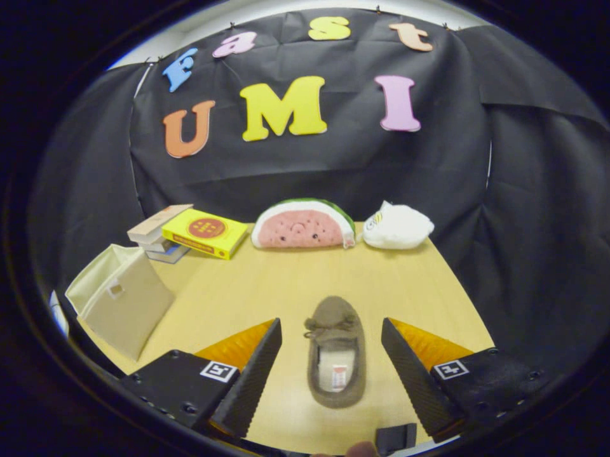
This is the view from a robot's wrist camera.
closer: the yellow box at column 204, row 233 or the brown moccasin slipper at column 335, row 352: brown moccasin slipper
range to the wooden table at column 281, row 285 (inches): 17.7
estimated depth of the white plush toy at column 398, row 226 (inches): 19.4
nearer item, point column 298, row 131 vs the watermelon-slice plush at column 303, row 225: watermelon-slice plush at column 303, row 225
excess range of point column 499, row 283 relative to point column 194, row 340 (inches): 9.7
